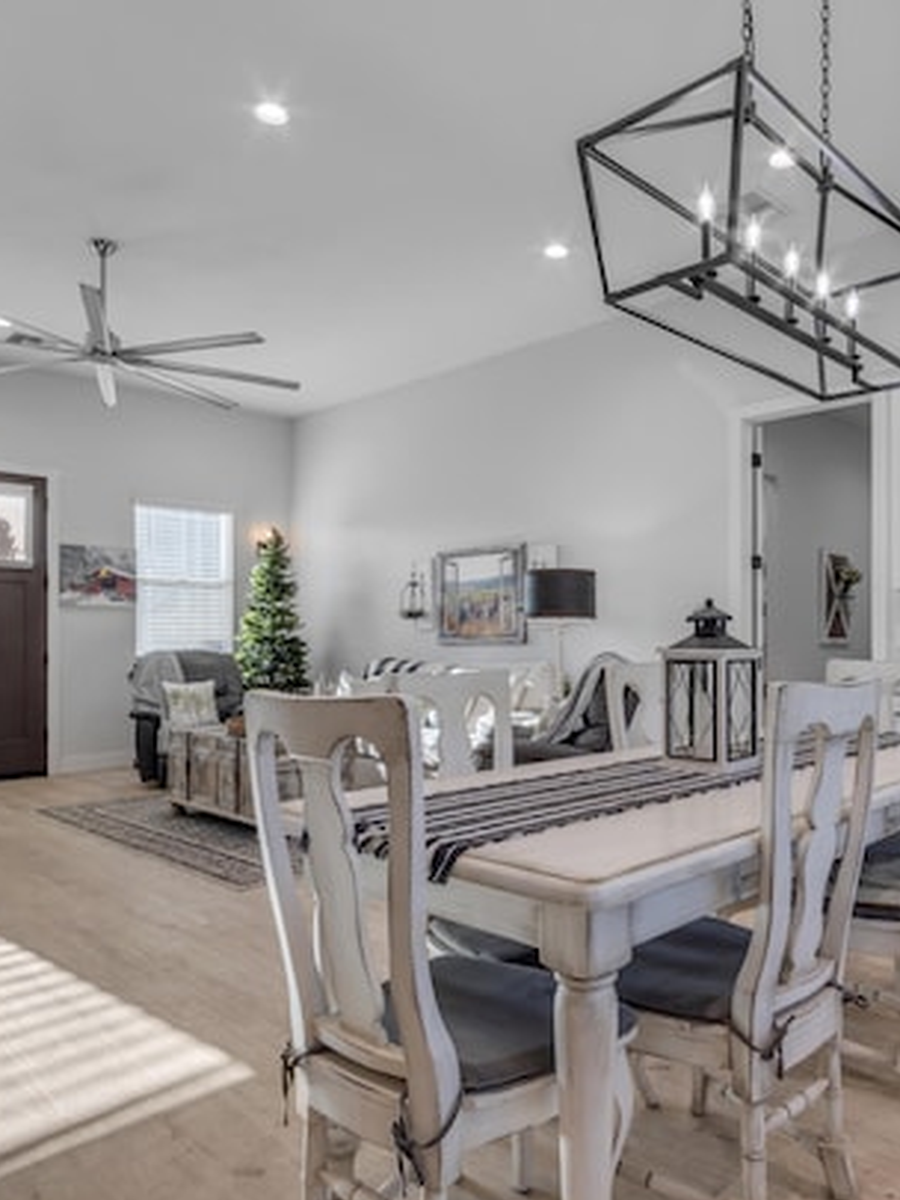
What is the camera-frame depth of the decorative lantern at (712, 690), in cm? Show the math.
Edges: (711, 598), (711, 762)
True span across the line of sight ≈ 38.8 cm
Span in the image = 762 − 598 = 164 px
Focal length ≈ 930 px
Distance = focal length × true span ÷ span in the image = 930 × 38.8 ÷ 164 = 220.0 cm
